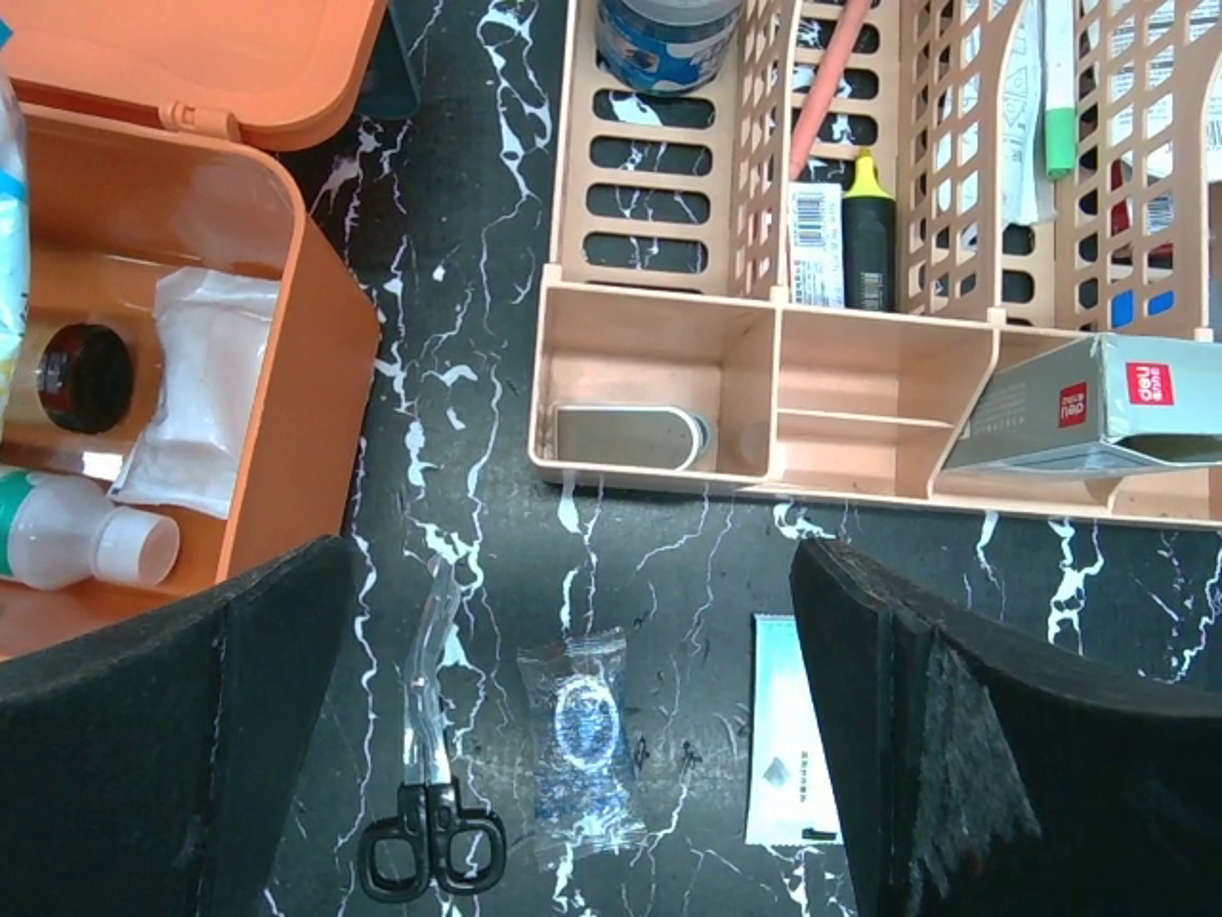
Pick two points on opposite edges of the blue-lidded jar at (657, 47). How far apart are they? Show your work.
Actual size ≈ 5.8 cm
Endpoints: (598, 47), (726, 47)
Size in the image = 726 − 598 = 128 px
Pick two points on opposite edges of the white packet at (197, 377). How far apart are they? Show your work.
Actual size ≈ 10.1 cm
Endpoints: (169, 503), (221, 274)
Size in the image = √((221 − 169)² + (503 − 274)²) = 235 px
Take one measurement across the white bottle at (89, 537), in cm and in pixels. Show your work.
Actual size ≈ 3.9 cm
Endpoints: (89, 480), (89, 577)
Size in the image = 577 − 480 = 97 px
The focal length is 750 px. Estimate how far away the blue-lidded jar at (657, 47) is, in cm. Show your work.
Distance from the camera = focal length × actual size / size in the image = 750 × 5.8 / 128 = 34.0 cm
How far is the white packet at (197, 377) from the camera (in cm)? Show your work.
Distance from the camera = focal length × actual size / size in the image = 750 × 10.1 / 235 = 32.2 cm
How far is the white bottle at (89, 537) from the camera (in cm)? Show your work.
Distance from the camera = focal length × actual size / size in the image = 750 × 3.9 / 97 = 30.2 cm
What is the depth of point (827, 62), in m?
0.352
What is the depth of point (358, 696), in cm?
32.6
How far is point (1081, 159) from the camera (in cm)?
35.1
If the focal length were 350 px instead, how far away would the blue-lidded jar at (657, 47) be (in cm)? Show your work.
Distance from the camera = focal length × actual size / size in the image = 350 × 5.8 / 128 = 15.9 cm
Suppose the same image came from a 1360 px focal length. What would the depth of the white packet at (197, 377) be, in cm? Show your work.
Distance from the camera = focal length × actual size / size in the image = 1360 × 10.1 / 235 = 58.5 cm
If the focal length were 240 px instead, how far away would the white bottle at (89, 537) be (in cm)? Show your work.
Distance from the camera = focal length × actual size / size in the image = 240 × 3.9 / 97 = 9.6 cm
